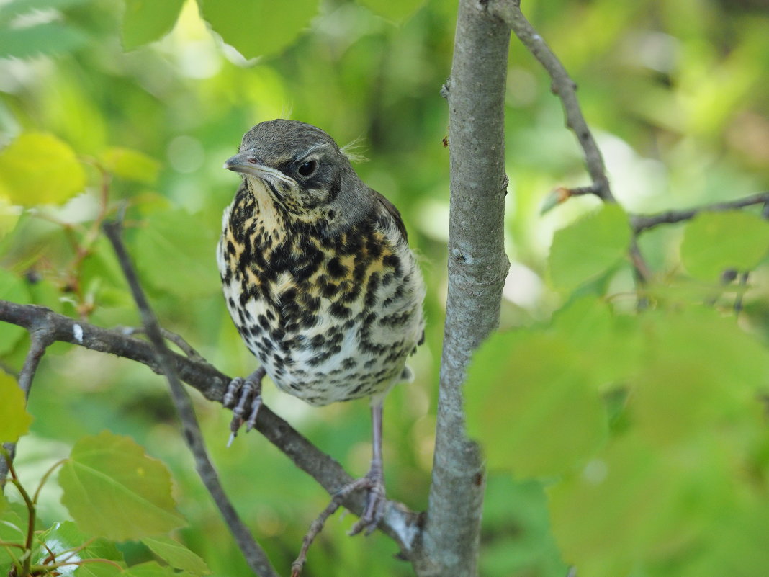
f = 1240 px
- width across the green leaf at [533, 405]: 0.05 m
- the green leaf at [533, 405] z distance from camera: 0.36 m
